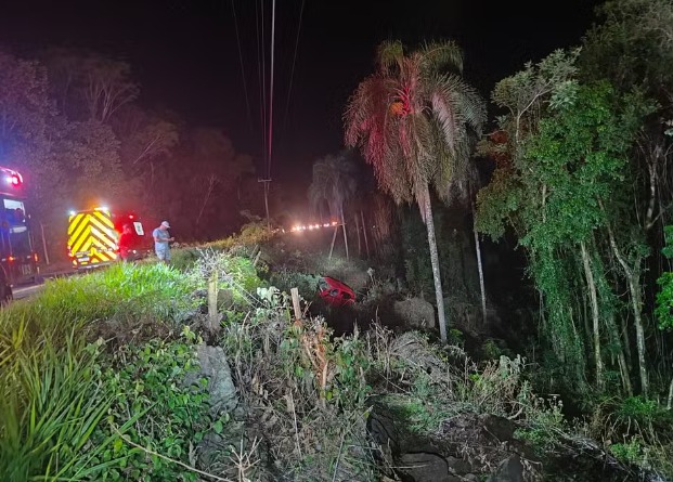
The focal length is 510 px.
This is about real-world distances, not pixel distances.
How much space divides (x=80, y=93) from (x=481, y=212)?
76.3ft

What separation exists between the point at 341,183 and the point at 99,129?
1494cm

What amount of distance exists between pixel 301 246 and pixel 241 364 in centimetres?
2317

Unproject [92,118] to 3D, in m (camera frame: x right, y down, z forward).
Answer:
(-12.68, -6.37, 26.55)

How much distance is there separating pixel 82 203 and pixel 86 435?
23840mm

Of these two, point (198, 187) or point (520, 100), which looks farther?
point (198, 187)

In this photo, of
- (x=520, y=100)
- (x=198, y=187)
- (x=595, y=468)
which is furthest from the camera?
(x=198, y=187)

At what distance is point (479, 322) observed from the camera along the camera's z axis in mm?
19359

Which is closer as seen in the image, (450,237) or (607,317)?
(607,317)

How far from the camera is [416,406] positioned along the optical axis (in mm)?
6328

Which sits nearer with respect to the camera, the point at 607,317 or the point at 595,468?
the point at 595,468

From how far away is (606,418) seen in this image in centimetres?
1007

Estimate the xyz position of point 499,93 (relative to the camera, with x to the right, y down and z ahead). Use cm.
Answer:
(381, -345, 1196)

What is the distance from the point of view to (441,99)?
13922mm

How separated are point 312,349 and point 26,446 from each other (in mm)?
2834

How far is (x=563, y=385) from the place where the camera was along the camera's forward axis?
12.3m

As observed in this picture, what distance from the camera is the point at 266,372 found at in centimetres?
557

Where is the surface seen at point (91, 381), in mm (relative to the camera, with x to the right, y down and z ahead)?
(-1964, 1130, 4094)

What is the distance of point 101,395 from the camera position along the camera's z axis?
161 inches

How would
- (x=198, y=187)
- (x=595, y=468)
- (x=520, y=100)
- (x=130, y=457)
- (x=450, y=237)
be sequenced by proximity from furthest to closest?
1. (x=198, y=187)
2. (x=450, y=237)
3. (x=520, y=100)
4. (x=595, y=468)
5. (x=130, y=457)

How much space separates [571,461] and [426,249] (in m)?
21.2

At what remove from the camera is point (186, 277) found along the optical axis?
8.80m

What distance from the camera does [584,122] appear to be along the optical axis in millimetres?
10219
